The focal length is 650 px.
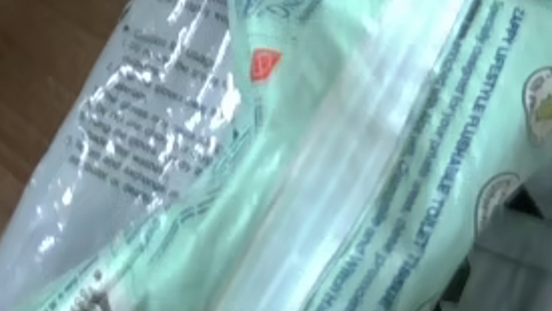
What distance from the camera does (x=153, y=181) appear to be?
0.15m

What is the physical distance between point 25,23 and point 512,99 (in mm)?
151

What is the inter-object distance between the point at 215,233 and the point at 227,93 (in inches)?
2.43

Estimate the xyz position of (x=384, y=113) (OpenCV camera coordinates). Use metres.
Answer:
(0.016, -0.006, 0.100)

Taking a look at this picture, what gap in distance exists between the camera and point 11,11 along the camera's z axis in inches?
7.80

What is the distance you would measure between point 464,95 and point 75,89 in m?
0.12

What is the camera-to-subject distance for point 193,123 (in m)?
0.15

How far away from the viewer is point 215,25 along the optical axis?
0.523ft

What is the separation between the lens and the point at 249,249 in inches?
3.81

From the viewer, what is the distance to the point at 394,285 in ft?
0.31

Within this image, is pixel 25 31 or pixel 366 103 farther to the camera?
pixel 25 31

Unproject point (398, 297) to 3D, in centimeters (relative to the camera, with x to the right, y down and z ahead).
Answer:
(1.7, 2.0, 9.5)

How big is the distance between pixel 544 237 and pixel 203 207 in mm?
64

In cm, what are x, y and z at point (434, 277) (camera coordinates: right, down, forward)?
(2.2, 1.7, 9.6)

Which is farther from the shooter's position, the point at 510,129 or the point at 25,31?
the point at 25,31

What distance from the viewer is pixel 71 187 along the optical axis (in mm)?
154

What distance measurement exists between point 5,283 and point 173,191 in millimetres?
46

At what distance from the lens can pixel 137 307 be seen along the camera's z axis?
10.0 centimetres

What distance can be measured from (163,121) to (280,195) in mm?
66

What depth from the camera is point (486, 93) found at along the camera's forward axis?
101mm
